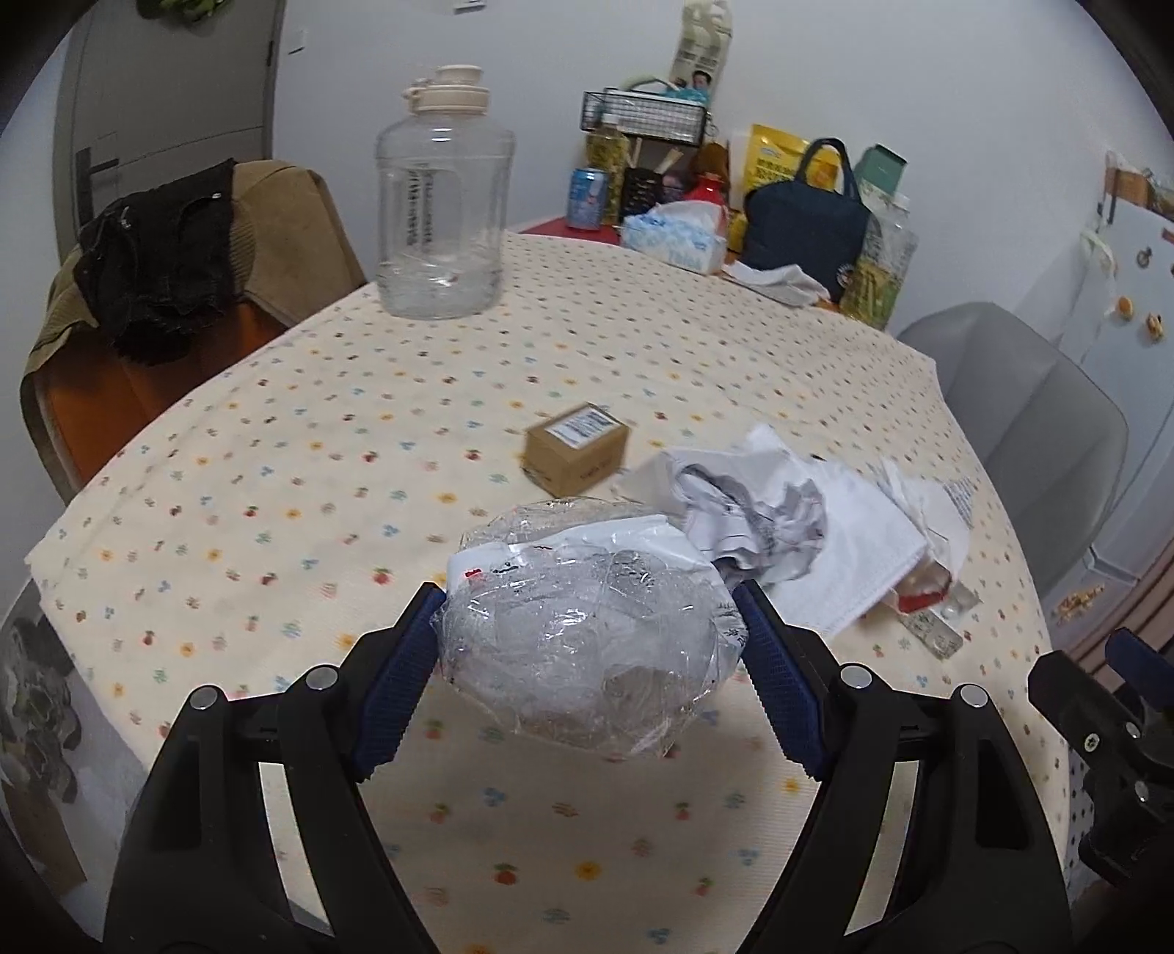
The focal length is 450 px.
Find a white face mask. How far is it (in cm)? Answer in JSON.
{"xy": [859, 558], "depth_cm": 16.5}
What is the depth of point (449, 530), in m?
0.196
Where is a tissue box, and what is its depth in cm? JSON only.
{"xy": [676, 235], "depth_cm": 55.1}
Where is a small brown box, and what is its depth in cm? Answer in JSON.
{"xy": [580, 448], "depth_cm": 21.1}
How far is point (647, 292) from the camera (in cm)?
47.3
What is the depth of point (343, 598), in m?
0.160
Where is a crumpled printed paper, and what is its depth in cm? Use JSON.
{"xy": [756, 522], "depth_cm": 15.6}
